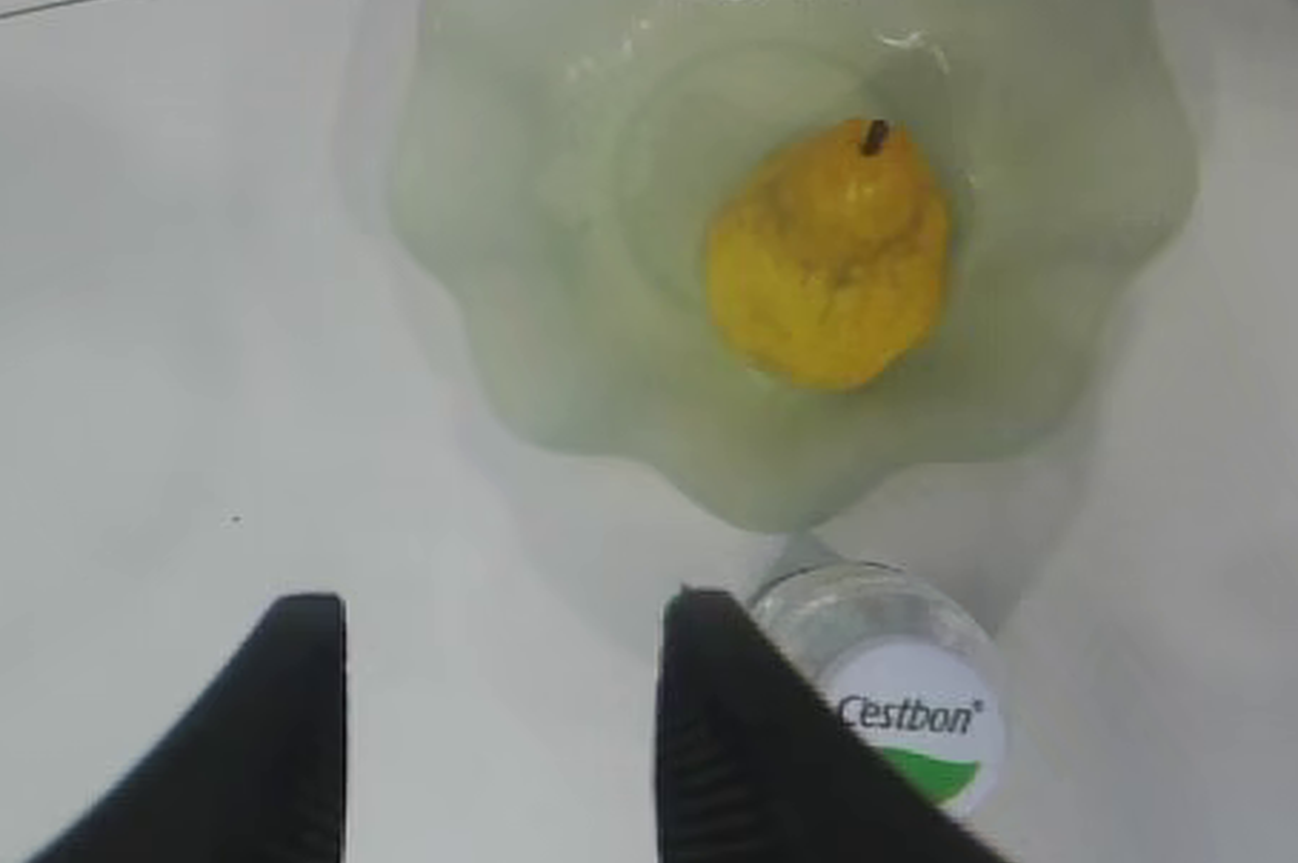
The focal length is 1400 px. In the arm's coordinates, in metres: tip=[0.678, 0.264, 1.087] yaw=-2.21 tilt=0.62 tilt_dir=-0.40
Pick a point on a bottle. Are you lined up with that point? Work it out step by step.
Bottle: pixel (893, 655)
Going straight down, the gripper lands at: (649, 668)
Offset right in the image ≈ 0.049 m
Offset up in the image ≈ 0.004 m
Image right, in the arm's axes = (cos(yaw), sin(yaw)) = (cos(-2.21), sin(-2.21)) = (-0.597, -0.803)
Image up, in the arm's axes = (-sin(yaw), cos(yaw)) = (0.803, -0.597)
Move = offset right * image right + offset up * image up = 0.049 * (-0.597, -0.803) + 0.004 * (0.803, -0.597) = (-0.026, -0.042) m
New position = tip + move = (0.678, 0.264) + (-0.026, -0.042) = (0.652, 0.222) m
Length of the move = sqrt((-0.026)^2 + (-0.042)^2) = 0.049 m
Lined up (within 0.02 m)? 0.049 >= 0.02, so no
